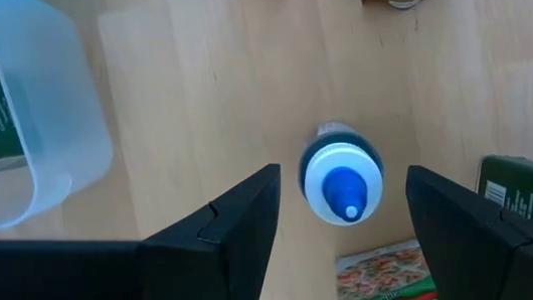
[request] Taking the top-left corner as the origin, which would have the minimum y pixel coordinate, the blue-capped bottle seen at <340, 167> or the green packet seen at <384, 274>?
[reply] the blue-capped bottle
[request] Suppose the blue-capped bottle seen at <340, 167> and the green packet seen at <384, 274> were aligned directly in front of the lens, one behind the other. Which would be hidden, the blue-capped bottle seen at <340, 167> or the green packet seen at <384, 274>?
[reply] the green packet
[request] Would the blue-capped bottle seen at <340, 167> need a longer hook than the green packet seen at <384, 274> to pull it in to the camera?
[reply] no
